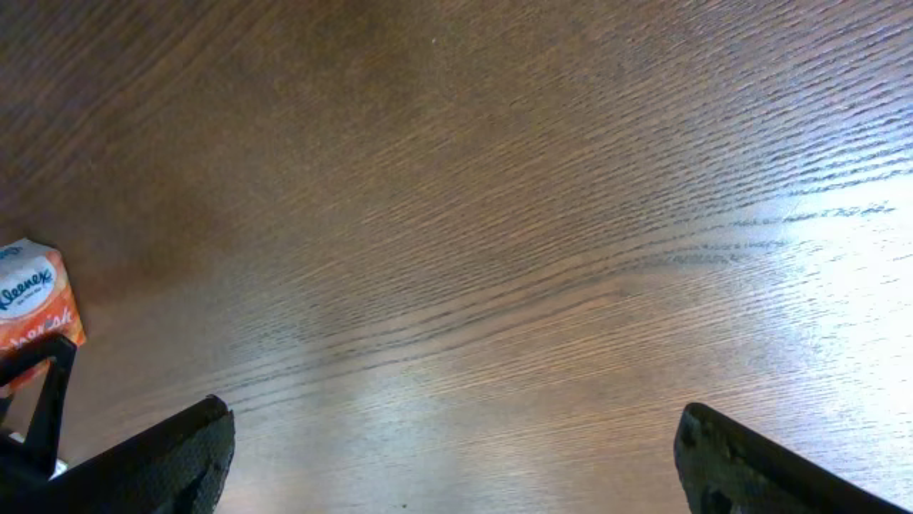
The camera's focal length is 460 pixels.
Operator: how much further forward from the fingertips to the orange tissue pack
Options: 0.62 m | 1.26 m | 0.15 m | 0.31 m
Robot: 0.15 m
Operator: how far sideways is the orange tissue pack from the tool tip
Options: 0.24 m to the right | 0.24 m to the left
Robot: 0.24 m to the left
